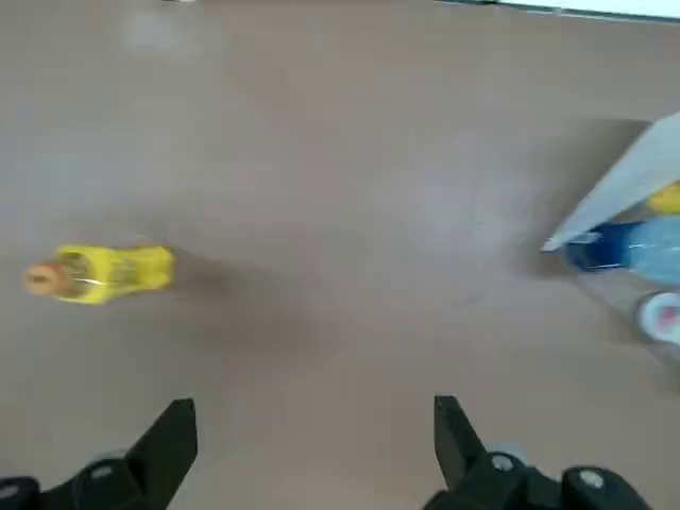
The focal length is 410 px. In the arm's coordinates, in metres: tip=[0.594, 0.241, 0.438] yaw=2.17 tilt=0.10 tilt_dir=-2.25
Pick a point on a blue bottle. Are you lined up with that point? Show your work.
Blue bottle: at (643, 247)
Going straight down, the gripper lands at: (345, 288)
Offset right in the image: about 0.307 m
Offset up in the image: about 0.056 m
Image right, in the arm's axes = (cos(yaw), sin(yaw)) = (cos(2.17), sin(2.17)) = (-0.564, 0.826)
Image up, in the arm's axes = (-sin(yaw), cos(yaw)) = (-0.826, -0.564)
Move = offset right * image right + offset up * image up = 0.307 * (-0.564, 0.826) + 0.056 * (-0.826, -0.564) = (-0.219, 0.222) m
Target = tip + move = (0.594, 0.241) + (-0.219, 0.222) = (0.375, 0.463) m
Distance to move = sqrt((-0.219)^2 + 0.222^2) = 0.312 m
Lined up (within 0.02 m)? 0.312 >= 0.02, so no
